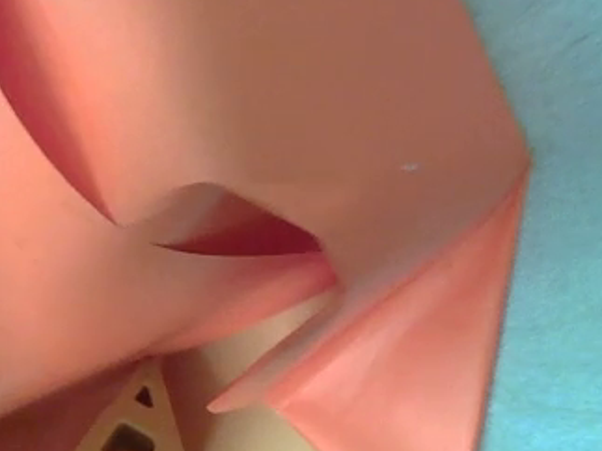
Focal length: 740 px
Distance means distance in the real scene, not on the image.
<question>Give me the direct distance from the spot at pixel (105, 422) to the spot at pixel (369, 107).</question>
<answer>about 0.109m</answer>
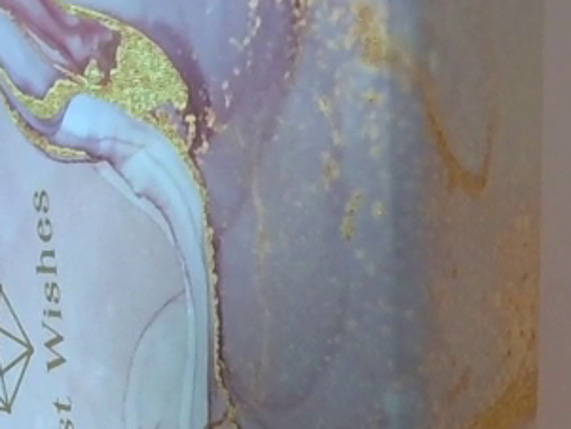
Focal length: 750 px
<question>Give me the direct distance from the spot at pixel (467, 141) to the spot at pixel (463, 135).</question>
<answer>about 0.001m</answer>
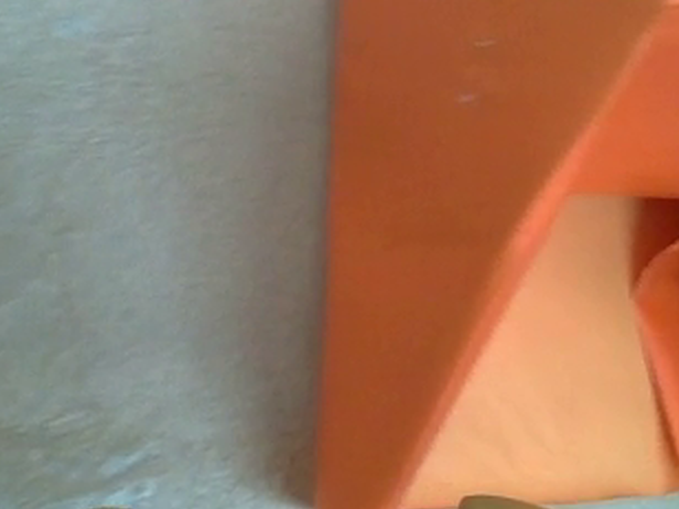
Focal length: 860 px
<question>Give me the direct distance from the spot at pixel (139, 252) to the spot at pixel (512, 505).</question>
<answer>about 0.066m</answer>
